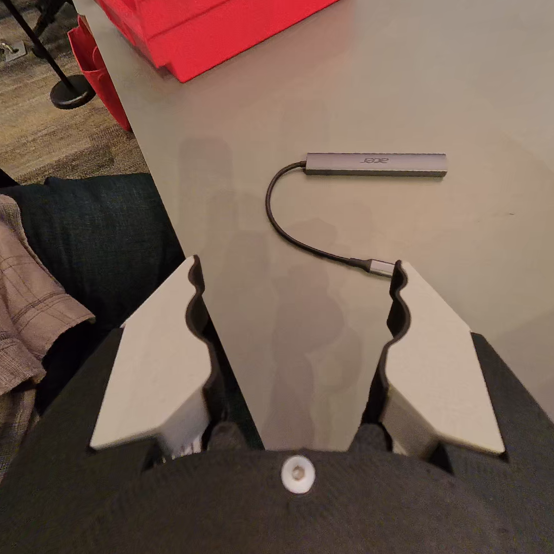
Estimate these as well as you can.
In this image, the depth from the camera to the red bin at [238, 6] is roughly 30.9 cm.
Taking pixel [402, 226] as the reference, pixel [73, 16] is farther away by 172.4 cm.
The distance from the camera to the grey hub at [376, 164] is 24.1 cm.
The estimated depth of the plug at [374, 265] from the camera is 20.6 cm.
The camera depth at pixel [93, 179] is 34.8 cm.
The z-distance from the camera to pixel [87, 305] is 29.0 cm.
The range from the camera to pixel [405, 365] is 7.2 cm.
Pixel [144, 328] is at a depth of 8.9 cm.
